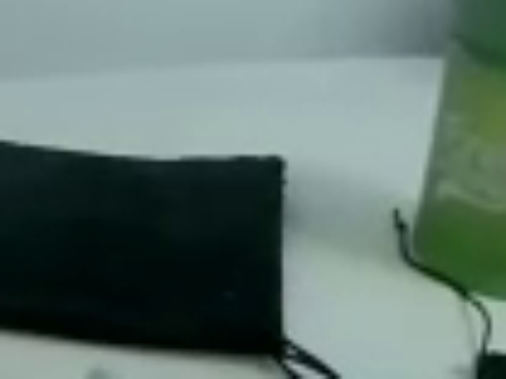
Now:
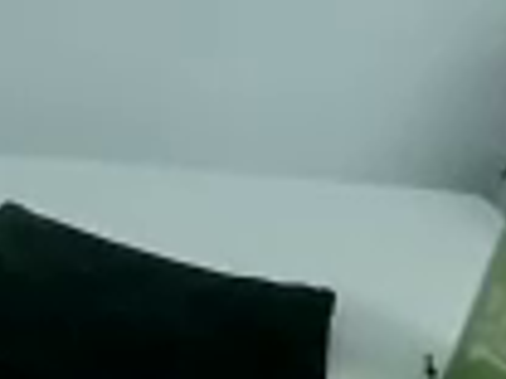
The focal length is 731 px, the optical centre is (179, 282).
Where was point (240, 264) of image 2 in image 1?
[176, 148]
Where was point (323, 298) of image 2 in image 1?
[270, 166]
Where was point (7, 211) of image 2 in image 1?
out of view
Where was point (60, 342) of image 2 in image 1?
out of view
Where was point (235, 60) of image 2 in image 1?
out of view
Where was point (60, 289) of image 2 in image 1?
out of view
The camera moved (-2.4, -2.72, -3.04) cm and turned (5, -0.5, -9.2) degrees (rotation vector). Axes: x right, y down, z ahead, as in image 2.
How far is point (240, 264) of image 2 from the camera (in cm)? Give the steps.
Match in image 1: (176, 148)
Lens distortion: small
Corrected for the turn = (176, 148) rotated by (-5, 0.5, 9.2) degrees = (198, 215)
Parallax in y = 215 - 264 = -49 px
Pixels from centre = 215 - 282 = -67 px
Depth = (focal length * move down - pixels from centre * move ahead) / parallax = (731 * (-2.72) - (-67) * (-3.04)) / (-49) = (-1988.32 - 203.68) / (-49) = -2192 / (-49) = 44.7 cm
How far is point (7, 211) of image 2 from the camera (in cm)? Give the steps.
Match in image 1: out of view, so can't triangulate
Estimated depth: about 41.4 cm
